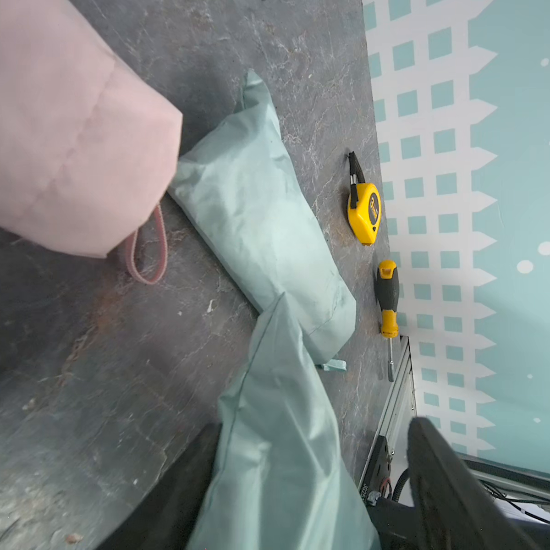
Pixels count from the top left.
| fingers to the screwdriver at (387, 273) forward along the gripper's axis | 12.5 inches |
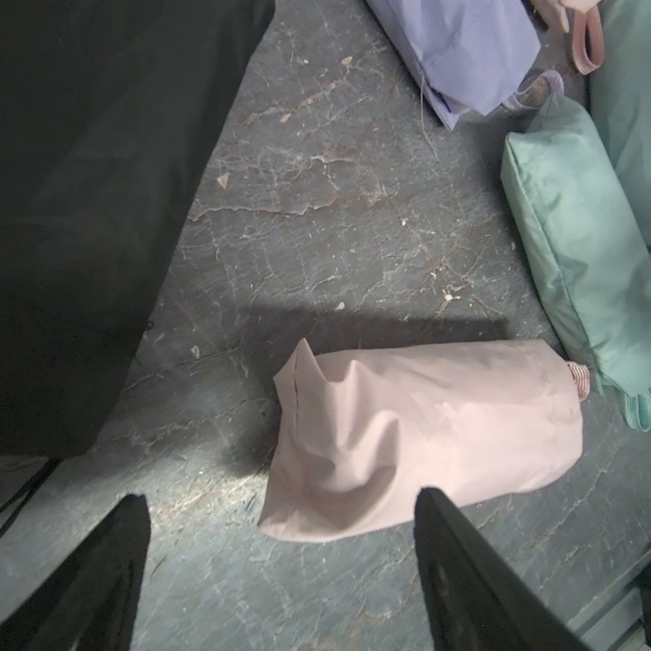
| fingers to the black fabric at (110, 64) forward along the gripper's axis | 2.4 inches |
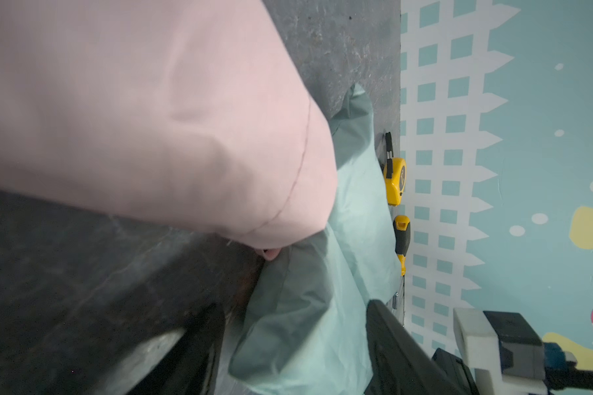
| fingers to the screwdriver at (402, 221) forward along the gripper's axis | 10.5 inches |
